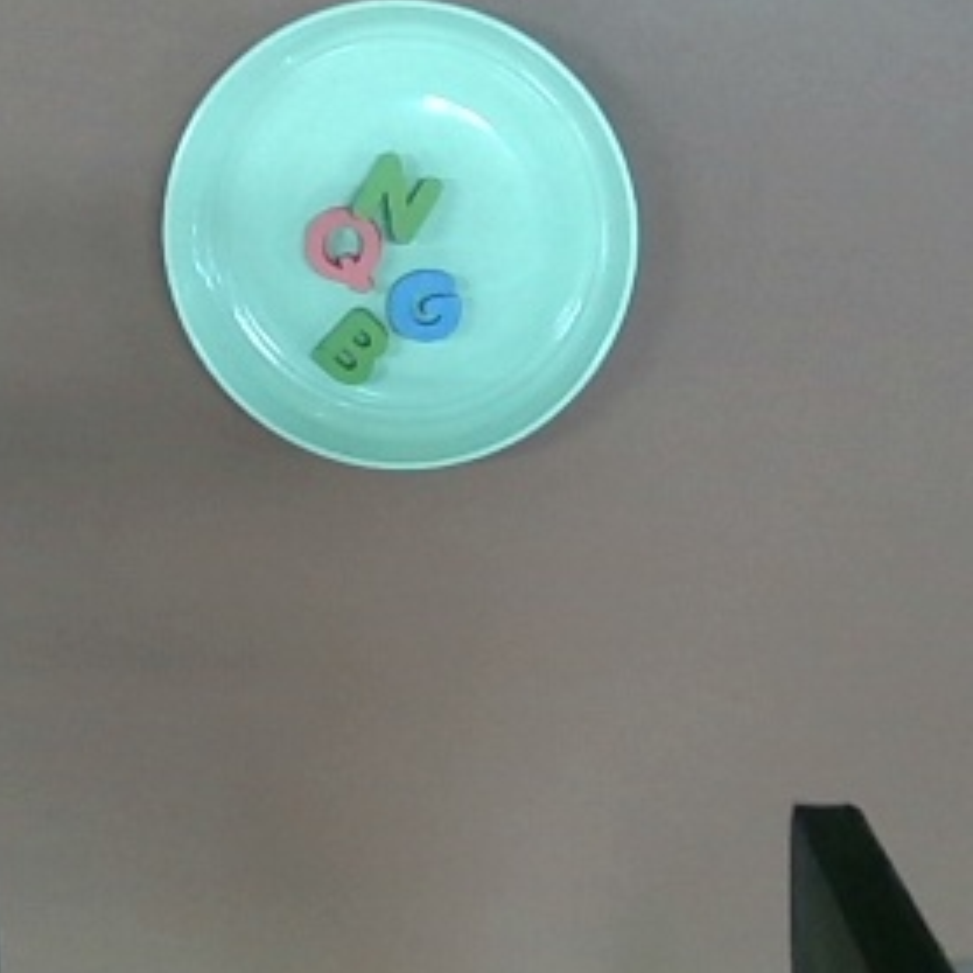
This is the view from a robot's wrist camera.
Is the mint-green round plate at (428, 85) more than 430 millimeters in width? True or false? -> false
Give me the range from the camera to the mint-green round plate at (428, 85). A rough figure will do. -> 57 centimeters
